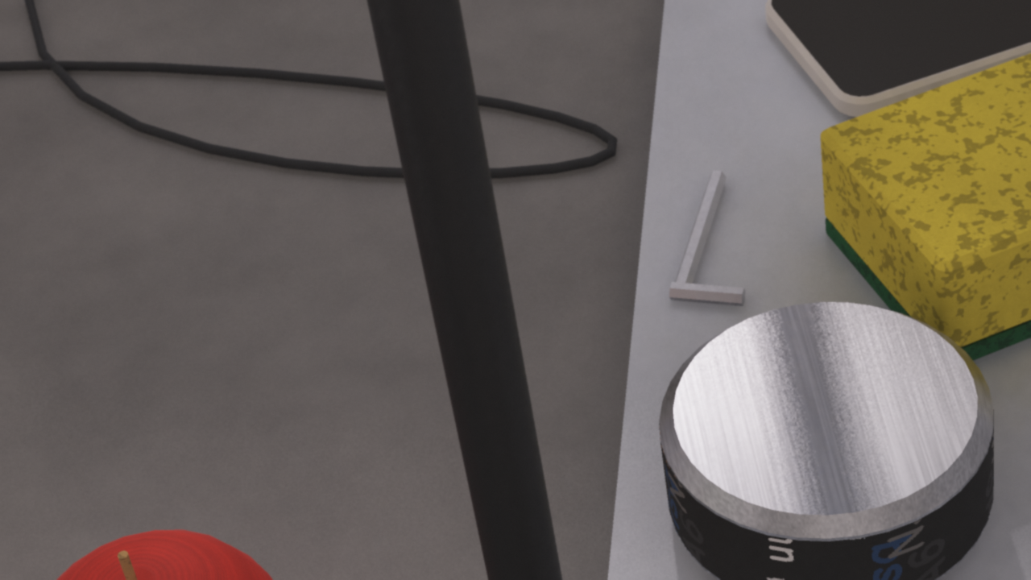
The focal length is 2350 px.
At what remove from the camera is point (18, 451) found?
0.69 meters

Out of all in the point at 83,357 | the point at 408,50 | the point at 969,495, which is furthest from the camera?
the point at 83,357

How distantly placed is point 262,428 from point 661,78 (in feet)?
0.60

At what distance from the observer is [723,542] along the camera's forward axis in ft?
1.93

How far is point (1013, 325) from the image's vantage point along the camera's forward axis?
0.65 meters

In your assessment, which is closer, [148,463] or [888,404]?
[888,404]

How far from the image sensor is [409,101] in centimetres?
39.3

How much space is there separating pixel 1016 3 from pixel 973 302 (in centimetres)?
16.1

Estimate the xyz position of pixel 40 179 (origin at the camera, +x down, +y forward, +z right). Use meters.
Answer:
(-0.037, 0.793, -0.160)

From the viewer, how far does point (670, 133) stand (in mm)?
748

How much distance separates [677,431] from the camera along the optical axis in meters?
0.60

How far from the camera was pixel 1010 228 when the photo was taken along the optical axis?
0.63 meters

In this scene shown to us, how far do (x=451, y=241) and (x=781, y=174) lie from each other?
0.33 metres

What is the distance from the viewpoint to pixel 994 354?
2.149ft

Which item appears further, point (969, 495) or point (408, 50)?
point (969, 495)

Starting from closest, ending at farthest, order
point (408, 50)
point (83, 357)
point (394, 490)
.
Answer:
point (408, 50), point (394, 490), point (83, 357)

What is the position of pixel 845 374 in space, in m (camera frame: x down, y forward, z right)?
(0.022, 0.607, 0.085)

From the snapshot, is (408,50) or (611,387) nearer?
(408,50)

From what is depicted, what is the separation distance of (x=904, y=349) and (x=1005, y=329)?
0.06 m

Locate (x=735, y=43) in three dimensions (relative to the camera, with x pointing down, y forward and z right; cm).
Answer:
(-8.1, 77.9, 7.3)

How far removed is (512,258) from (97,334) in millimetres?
131

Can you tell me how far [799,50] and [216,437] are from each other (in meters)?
0.23

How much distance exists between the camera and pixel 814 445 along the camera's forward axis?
589 mm
